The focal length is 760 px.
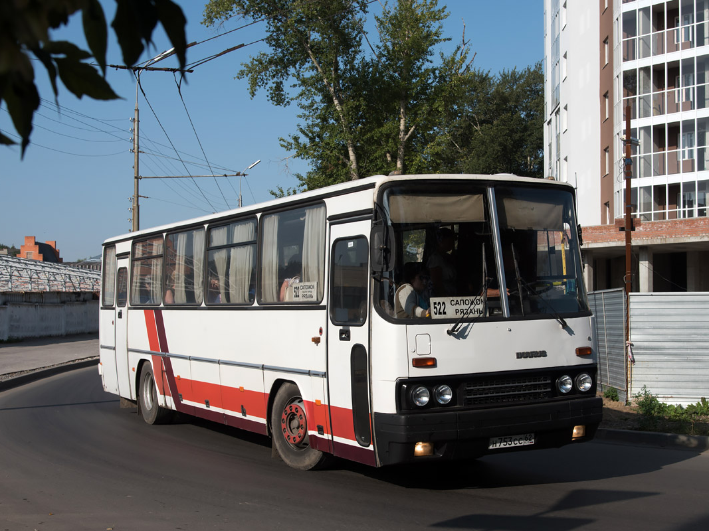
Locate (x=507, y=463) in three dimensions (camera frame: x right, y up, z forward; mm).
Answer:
(1863, -2417, 9259)

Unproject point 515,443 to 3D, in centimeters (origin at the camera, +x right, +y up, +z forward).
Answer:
(158, -175, 744)

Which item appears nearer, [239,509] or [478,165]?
[239,509]

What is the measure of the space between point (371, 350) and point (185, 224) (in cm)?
593

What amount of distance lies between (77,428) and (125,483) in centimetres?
474

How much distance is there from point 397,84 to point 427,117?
2478 millimetres

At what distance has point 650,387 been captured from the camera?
13.3 m

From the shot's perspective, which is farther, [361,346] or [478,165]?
[478,165]

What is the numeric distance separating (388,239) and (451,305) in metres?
0.90

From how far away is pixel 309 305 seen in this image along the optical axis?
867 centimetres

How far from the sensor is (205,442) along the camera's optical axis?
11.4 meters

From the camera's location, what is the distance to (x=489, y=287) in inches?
300

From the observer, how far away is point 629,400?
13.6 meters

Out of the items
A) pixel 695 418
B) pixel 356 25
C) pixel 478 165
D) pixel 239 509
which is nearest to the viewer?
pixel 239 509

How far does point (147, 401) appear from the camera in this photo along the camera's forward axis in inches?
528

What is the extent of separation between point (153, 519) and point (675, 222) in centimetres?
3456

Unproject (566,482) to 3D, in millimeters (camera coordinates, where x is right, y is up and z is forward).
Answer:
(2262, -2322, 8096)

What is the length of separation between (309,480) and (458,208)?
3.41m

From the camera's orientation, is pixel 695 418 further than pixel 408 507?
Yes

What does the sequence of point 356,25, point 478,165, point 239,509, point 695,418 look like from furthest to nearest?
point 478,165 → point 356,25 → point 695,418 → point 239,509

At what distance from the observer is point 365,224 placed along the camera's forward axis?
7.76m

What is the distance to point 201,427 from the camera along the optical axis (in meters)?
13.0

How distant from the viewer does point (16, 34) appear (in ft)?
5.81
